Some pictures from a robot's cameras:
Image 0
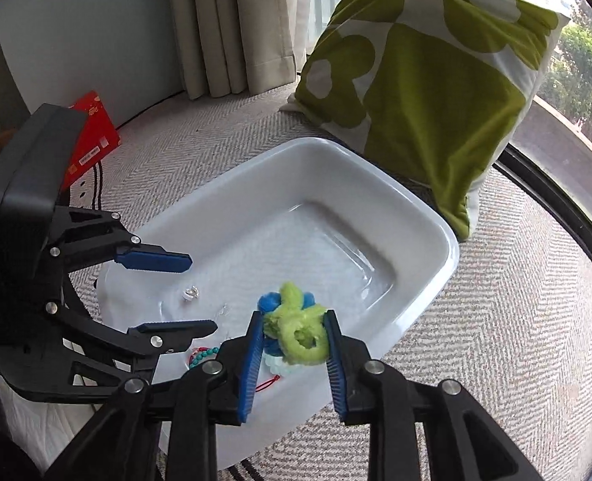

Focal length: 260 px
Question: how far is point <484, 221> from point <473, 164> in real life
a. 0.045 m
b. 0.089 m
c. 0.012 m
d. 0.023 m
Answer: b

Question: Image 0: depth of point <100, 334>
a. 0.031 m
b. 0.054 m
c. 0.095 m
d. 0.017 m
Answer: c

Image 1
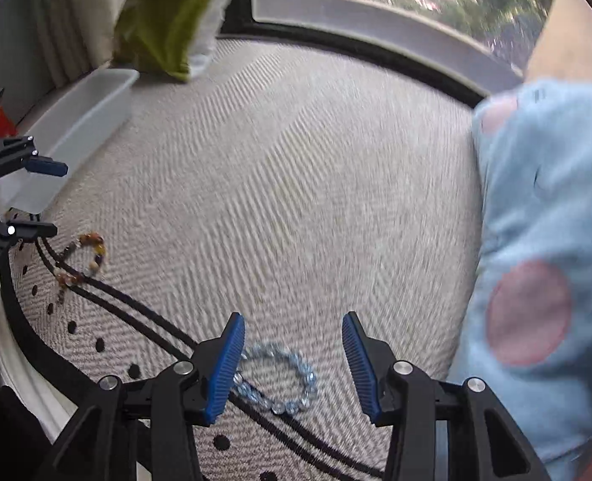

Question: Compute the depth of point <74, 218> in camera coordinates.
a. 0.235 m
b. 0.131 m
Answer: a

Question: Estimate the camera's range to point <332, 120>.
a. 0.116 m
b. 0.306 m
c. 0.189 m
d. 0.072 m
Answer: b

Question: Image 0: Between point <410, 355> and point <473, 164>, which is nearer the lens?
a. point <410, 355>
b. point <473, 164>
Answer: a

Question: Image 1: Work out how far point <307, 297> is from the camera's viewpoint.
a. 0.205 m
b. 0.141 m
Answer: a

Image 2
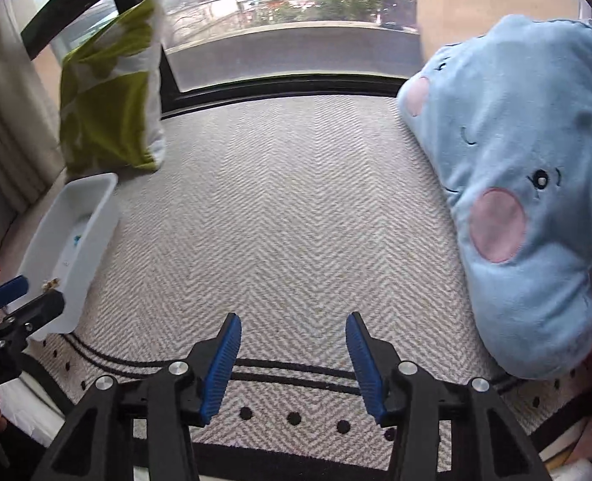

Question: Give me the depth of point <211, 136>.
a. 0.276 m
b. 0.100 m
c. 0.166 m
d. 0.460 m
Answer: d

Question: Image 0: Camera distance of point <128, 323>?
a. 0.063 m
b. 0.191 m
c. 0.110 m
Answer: b

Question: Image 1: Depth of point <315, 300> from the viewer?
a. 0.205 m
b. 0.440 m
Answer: a

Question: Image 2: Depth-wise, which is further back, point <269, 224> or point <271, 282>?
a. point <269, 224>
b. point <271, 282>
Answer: a

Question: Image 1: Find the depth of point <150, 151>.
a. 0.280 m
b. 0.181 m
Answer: a

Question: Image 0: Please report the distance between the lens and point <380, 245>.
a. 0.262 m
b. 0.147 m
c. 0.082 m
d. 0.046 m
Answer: a

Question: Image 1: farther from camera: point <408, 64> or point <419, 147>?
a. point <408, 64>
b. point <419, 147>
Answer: a

